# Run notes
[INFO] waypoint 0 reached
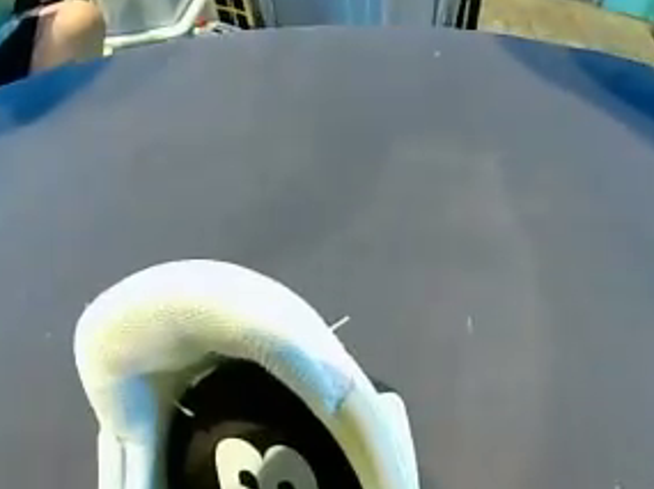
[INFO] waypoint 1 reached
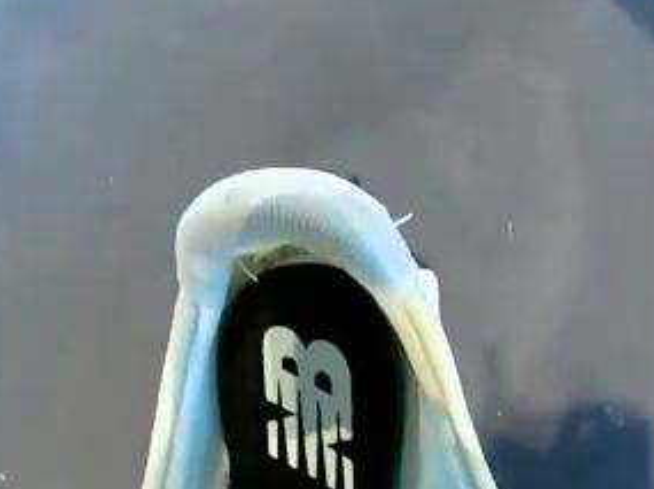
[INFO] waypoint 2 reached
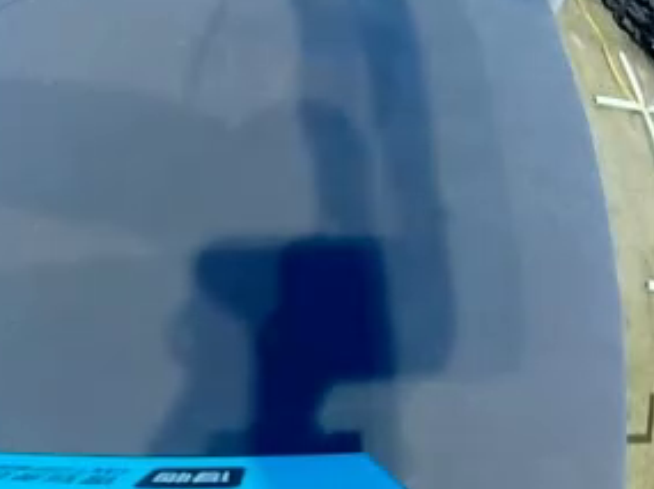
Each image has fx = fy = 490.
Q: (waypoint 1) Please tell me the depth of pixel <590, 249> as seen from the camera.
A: 20.8 centimetres.
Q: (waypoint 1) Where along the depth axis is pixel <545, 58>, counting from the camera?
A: 24.0 centimetres.
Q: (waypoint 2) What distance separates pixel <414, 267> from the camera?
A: 35.2 centimetres.
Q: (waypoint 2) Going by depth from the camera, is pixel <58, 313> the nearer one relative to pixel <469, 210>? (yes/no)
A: Yes.
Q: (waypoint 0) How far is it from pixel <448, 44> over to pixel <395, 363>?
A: 23.3 centimetres.
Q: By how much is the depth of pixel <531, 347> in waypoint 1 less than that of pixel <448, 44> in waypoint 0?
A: 11.7 centimetres.
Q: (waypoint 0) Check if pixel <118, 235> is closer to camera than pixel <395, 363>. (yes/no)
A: No.
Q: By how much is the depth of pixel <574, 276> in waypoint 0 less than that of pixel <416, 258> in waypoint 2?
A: 14.4 centimetres.
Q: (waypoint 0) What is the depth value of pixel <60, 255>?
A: 23.2 centimetres.
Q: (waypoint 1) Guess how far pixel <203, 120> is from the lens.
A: 23.8 centimetres.
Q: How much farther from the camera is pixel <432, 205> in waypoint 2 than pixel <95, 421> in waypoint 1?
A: 16.9 centimetres.
